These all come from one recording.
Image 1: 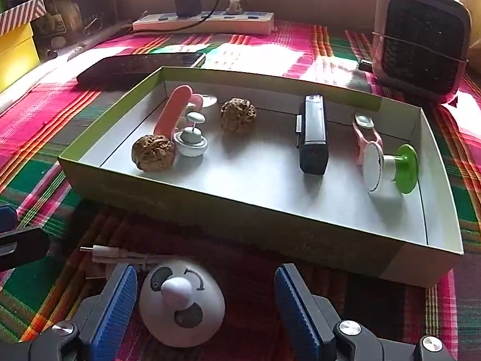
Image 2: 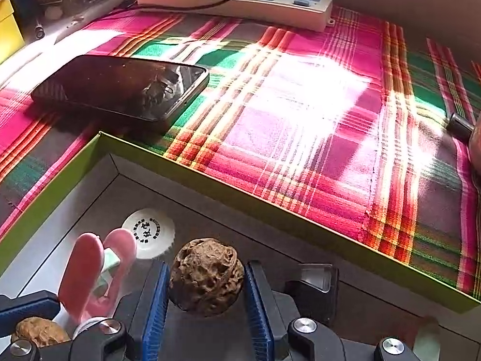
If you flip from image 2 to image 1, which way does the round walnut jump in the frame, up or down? up
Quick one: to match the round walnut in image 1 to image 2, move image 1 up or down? down
